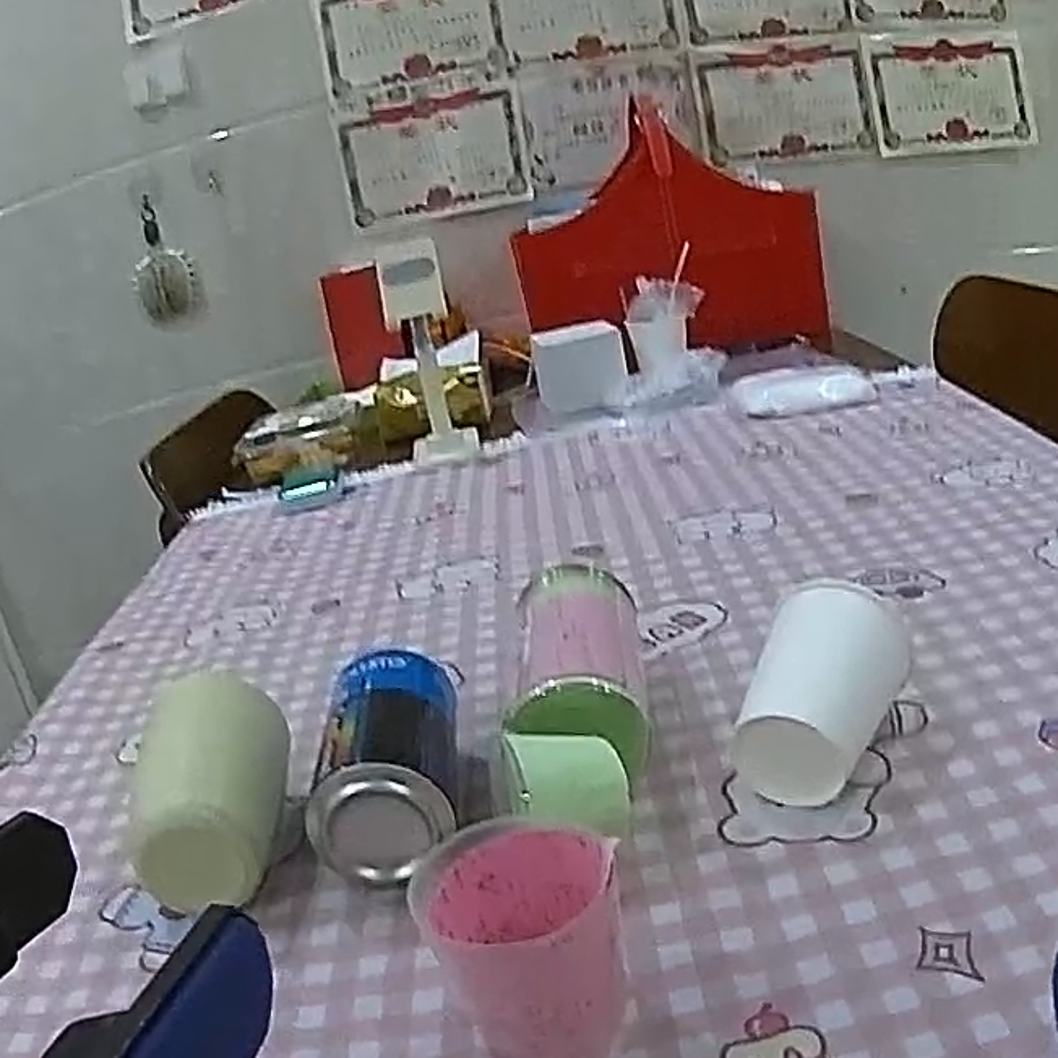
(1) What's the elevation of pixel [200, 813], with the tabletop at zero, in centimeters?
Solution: ~5.8 centimeters
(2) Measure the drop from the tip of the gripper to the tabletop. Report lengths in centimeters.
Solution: ~17.8 centimeters
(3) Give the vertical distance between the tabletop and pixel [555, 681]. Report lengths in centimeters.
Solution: ~6.4 centimeters
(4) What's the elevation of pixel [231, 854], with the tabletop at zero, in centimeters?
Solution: ~3.7 centimeters
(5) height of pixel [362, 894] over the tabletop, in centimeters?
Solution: ~0.0 centimeters
